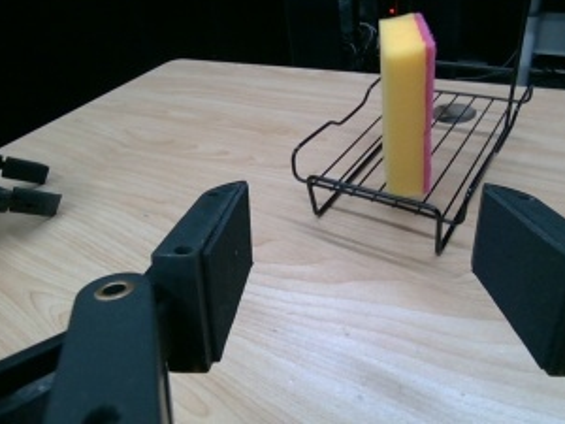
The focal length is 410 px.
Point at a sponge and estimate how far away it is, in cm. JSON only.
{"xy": [407, 49], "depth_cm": 23.6}
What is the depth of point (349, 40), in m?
1.833
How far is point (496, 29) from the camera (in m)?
2.041
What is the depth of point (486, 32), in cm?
206.6
